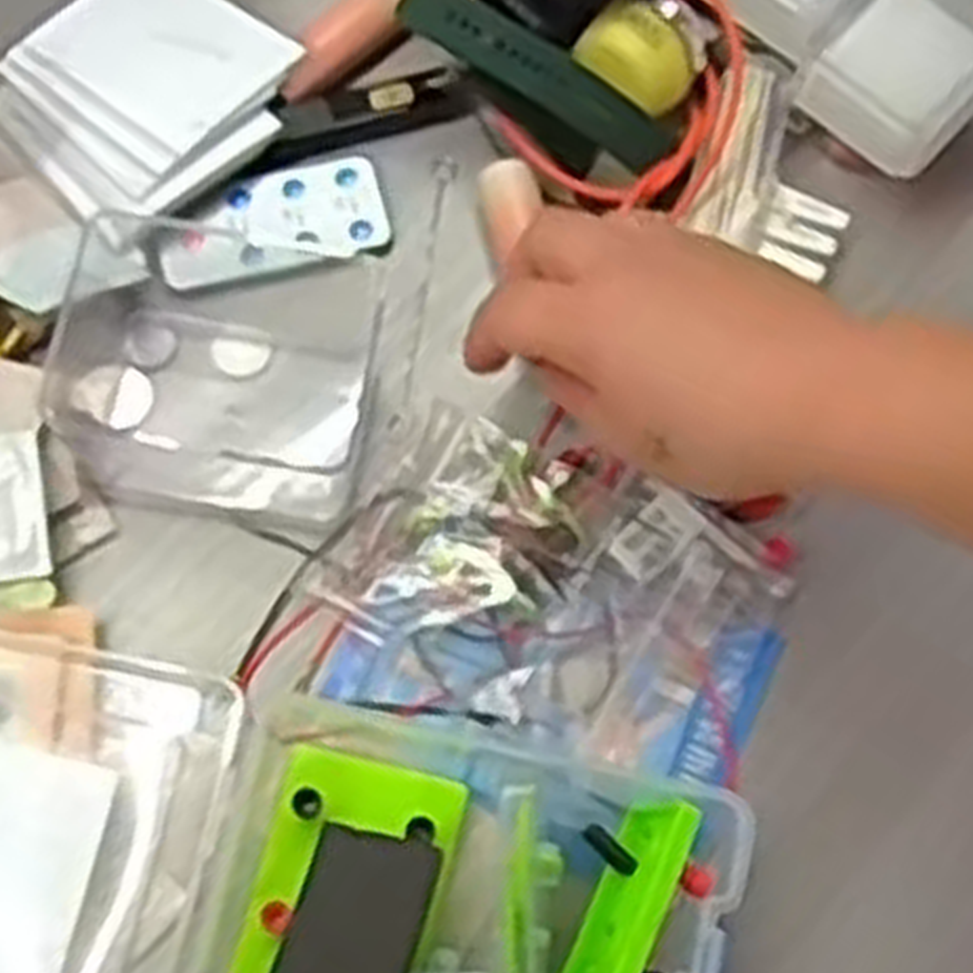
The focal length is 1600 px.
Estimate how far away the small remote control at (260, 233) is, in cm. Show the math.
Edge pixels: (156, 247), (386, 200)
Physical size across the line of sight ~ 8.7 cm
Size in pixels = sqrt((386 - 156)**2 + (247 - 200)**2) = 235 px
Distance = focal length * physical size / size in pixels = 1600 * 8.7 / 235 = 59.2 cm
